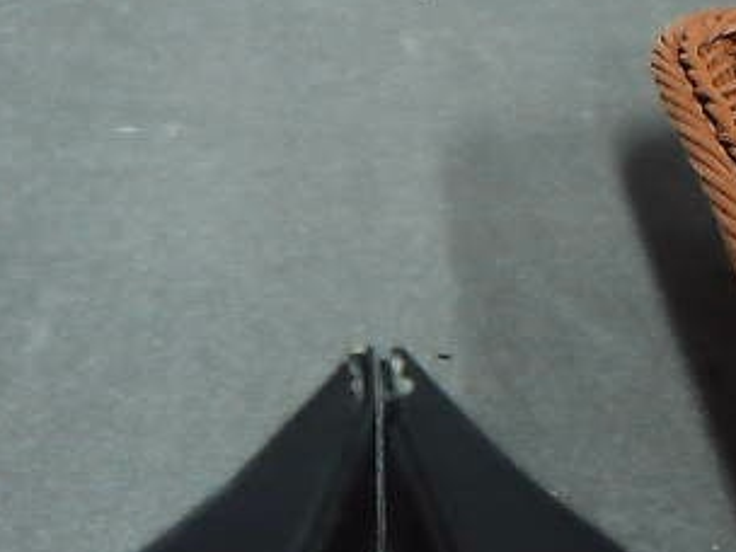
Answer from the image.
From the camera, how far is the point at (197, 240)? Maybe 35cm.
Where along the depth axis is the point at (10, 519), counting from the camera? The depth is 27cm.
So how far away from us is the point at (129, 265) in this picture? Its depth is about 34cm.
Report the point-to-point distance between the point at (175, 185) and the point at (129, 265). Best guess: 4cm.
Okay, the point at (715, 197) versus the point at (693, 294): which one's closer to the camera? The point at (715, 197), I think.
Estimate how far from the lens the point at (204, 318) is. Around 32cm.
